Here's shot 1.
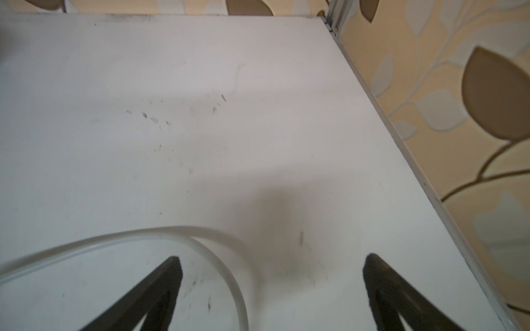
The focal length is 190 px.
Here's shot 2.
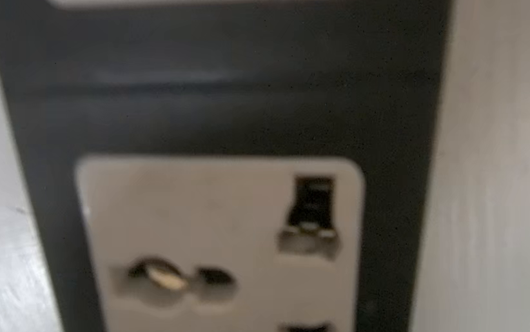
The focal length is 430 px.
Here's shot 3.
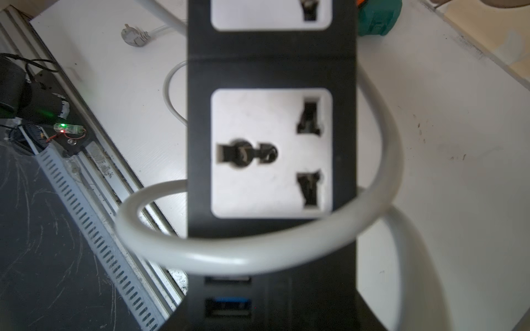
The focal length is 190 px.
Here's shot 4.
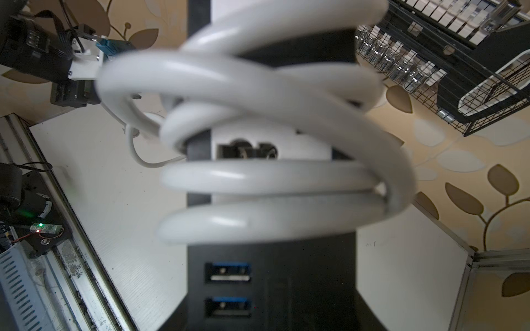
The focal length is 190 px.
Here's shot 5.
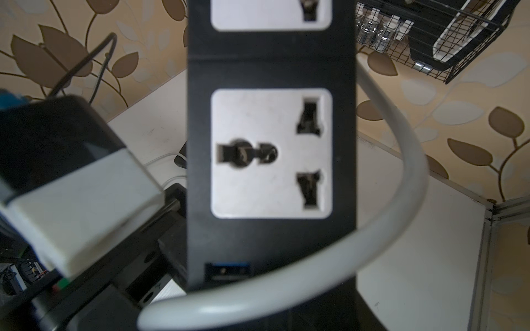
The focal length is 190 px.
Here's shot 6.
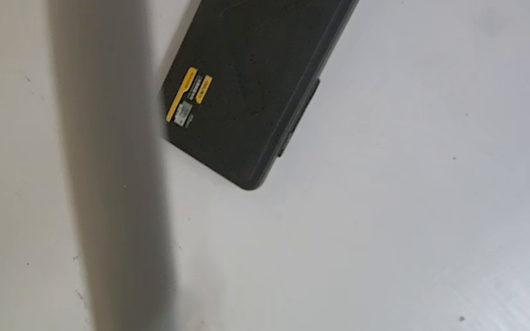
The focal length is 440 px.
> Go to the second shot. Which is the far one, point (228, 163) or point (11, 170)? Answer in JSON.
{"answer": "point (11, 170)"}
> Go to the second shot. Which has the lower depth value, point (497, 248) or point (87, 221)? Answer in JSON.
{"answer": "point (87, 221)"}
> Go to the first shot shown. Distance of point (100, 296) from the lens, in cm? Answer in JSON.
{"answer_cm": 15.0}
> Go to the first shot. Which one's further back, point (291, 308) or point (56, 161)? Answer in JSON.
{"answer": "point (56, 161)"}
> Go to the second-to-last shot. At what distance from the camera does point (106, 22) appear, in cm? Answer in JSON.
{"answer_cm": 59.9}
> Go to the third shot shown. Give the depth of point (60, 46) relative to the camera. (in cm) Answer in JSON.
{"answer_cm": 42.0}
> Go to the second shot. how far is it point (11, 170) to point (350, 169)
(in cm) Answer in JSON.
{"answer_cm": 6.8}
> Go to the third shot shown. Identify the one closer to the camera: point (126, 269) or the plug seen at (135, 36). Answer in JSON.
{"answer": "point (126, 269)"}
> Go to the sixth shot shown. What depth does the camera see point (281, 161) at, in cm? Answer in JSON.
{"answer_cm": 30.6}
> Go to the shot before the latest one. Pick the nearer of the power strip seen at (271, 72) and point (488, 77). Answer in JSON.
{"answer": "power strip seen at (271, 72)"}
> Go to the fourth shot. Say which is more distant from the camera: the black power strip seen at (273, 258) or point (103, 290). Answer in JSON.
{"answer": "point (103, 290)"}
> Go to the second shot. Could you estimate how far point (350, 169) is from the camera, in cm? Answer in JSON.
{"answer_cm": 6.2}
